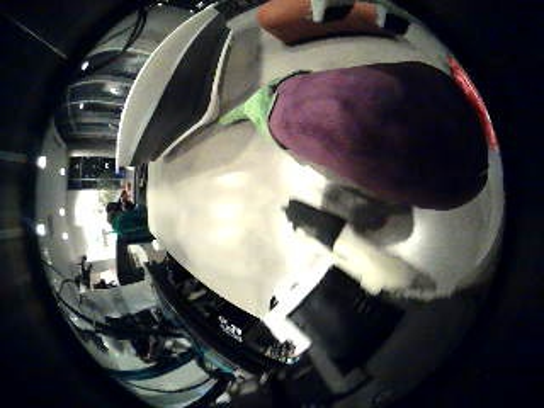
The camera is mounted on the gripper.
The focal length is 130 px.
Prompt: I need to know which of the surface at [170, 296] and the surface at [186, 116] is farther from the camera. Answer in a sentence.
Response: I'd go with the surface at [170, 296].

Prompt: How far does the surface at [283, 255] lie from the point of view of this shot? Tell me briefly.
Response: Roughly 4.7 inches from the viewpoint.

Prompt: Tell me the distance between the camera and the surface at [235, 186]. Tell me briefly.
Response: Roughly 5.7 inches.

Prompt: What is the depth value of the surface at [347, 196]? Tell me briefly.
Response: Looks like 3.6 inches.

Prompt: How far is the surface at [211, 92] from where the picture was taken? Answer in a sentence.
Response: It's roughly 4.9 inches from the lens.

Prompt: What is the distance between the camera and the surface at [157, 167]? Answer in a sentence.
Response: It's 12.5 inches away.

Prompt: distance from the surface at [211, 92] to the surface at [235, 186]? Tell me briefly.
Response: Somewhere around 5.2 inches.

